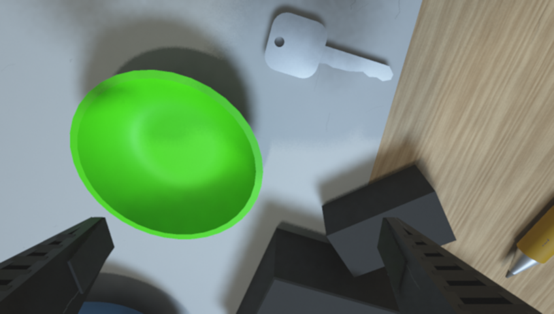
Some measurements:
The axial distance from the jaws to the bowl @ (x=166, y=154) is 6 cm.
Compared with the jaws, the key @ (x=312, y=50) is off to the right.
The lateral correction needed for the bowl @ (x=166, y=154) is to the left.
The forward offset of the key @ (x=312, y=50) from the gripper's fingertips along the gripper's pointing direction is 6 cm.
